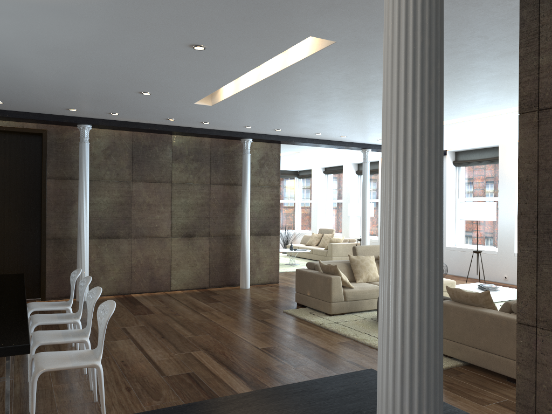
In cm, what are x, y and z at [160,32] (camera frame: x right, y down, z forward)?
(-94, -143, 392)

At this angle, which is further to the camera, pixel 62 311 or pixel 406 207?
pixel 62 311

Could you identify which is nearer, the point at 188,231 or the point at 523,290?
the point at 523,290

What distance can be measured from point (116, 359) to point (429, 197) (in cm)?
445

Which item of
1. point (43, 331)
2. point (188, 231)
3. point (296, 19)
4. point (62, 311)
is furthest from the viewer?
point (188, 231)

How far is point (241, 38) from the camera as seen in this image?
4051 millimetres

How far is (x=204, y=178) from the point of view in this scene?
30.0ft

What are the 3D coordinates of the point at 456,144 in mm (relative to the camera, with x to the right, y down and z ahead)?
(3968, -1366, 10489)

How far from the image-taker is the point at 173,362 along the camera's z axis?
480 centimetres

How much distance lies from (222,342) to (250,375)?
3.74ft

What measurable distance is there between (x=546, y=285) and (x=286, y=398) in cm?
137

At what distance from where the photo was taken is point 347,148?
10.5 metres

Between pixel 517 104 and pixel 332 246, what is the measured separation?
295 inches

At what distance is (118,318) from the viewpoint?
668cm

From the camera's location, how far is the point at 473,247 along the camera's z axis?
446 inches

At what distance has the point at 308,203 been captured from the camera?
1780cm

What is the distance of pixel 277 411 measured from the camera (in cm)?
147

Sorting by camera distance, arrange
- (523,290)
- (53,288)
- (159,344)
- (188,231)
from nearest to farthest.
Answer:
(523,290) → (159,344) → (53,288) → (188,231)

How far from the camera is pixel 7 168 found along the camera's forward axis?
7793 millimetres

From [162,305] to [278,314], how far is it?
192 centimetres

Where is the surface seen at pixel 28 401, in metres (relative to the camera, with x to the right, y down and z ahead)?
(-1.97, 1.55, 3.81)

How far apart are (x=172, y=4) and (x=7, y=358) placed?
8.39ft

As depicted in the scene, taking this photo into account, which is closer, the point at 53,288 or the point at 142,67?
the point at 142,67
